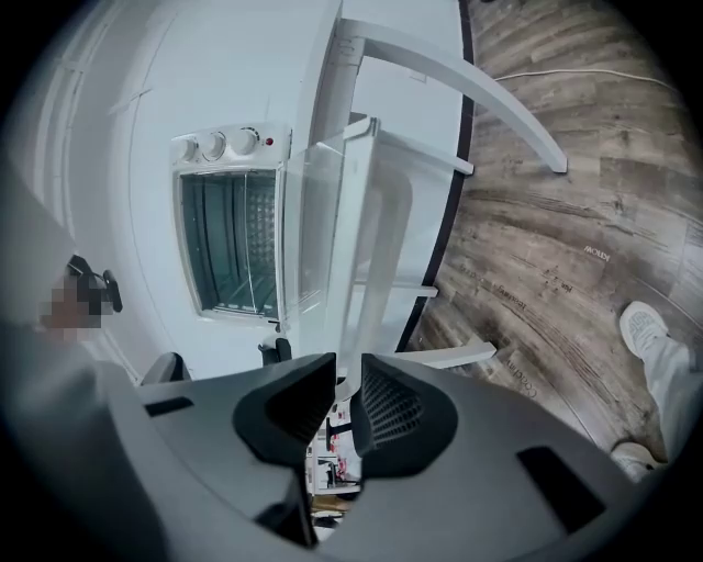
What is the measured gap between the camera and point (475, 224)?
68.4 centimetres

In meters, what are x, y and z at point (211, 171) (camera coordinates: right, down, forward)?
(-0.258, -0.196, 0.220)

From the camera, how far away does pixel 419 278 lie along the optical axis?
0.97m

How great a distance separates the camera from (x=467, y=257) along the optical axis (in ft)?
2.42

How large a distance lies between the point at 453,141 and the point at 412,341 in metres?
1.31

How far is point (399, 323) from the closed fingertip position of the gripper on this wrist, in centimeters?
110.3

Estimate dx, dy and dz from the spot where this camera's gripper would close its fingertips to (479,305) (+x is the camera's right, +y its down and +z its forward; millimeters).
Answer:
(595, 76, 542)

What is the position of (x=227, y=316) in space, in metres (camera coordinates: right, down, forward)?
(-0.300, 0.095, 0.344)

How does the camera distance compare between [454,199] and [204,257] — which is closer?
[204,257]

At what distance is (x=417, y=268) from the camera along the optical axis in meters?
0.94

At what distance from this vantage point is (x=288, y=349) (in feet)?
3.35

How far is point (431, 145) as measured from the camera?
65.0 cm

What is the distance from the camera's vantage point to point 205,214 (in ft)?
0.97

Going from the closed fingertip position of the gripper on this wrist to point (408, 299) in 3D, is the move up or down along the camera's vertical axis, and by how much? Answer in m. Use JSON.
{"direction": "down", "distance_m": 0.085}

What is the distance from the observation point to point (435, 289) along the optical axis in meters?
0.96

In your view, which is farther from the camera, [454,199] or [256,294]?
[454,199]

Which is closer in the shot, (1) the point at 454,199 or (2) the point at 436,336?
(1) the point at 454,199

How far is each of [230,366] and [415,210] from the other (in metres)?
1.93

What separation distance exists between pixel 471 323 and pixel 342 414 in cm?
126.2

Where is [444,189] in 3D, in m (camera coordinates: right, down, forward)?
(0.489, -0.467, 0.749)

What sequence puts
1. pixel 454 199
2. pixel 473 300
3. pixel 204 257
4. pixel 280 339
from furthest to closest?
pixel 280 339, pixel 454 199, pixel 473 300, pixel 204 257

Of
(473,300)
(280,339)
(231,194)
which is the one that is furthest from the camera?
(280,339)

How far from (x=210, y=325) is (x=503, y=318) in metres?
1.78

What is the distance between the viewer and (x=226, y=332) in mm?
1057

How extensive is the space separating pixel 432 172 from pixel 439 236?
1.139ft

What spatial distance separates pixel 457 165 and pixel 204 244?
3.371ft

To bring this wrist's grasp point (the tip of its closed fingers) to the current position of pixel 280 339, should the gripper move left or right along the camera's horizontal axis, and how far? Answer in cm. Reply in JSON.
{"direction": "left", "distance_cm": 46.5}
